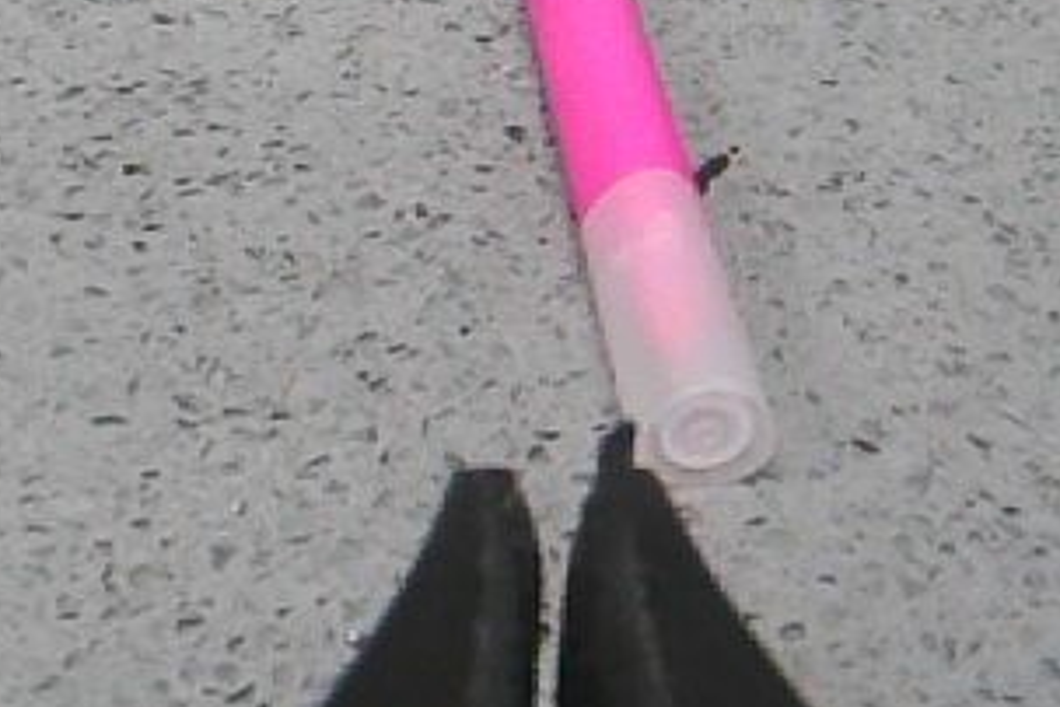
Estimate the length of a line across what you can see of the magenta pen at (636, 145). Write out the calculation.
Actual span ≈ 1.5 cm
Opposite edges: (565, 167), (679, 132)
Span in pixels = √((679 − 565)² + (167 − 132)²) = 119 px
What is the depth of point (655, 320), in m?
0.189
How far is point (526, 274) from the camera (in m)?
0.206
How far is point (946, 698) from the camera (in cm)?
16.3
